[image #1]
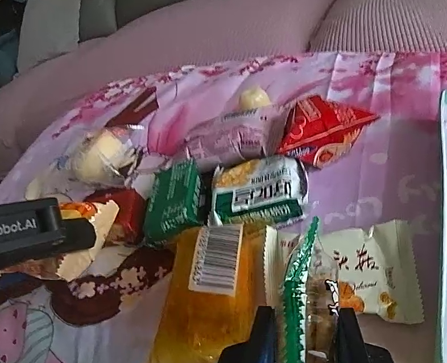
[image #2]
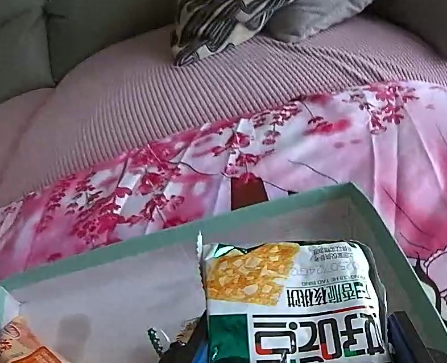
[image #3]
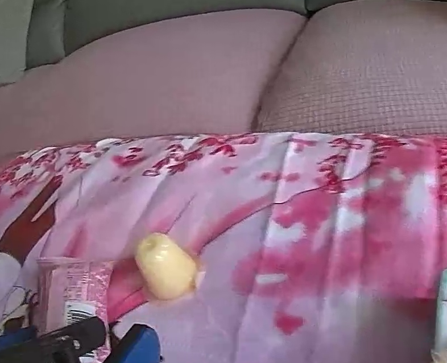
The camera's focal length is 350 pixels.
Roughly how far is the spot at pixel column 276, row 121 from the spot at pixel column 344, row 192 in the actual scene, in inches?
6.4in
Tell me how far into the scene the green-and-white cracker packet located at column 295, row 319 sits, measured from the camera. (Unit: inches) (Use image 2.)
3.9in
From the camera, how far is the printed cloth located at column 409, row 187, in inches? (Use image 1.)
8.7in
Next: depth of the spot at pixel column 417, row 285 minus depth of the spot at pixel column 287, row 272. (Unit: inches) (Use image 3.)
-1.4in
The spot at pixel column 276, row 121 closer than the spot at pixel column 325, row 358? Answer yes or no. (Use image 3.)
no
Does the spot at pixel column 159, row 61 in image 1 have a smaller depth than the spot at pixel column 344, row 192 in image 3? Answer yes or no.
no
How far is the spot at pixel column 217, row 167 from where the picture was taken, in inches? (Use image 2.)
12.4in
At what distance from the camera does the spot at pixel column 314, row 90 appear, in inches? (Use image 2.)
16.1in
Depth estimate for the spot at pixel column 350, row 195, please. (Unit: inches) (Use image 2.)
8.7in
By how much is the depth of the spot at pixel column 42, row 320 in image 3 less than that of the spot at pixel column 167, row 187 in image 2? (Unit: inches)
3.9in
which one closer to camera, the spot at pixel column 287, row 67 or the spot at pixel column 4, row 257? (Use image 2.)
the spot at pixel column 4, row 257
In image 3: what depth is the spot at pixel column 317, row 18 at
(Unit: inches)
26.6in
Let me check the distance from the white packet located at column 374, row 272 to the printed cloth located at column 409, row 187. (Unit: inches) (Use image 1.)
3.3in
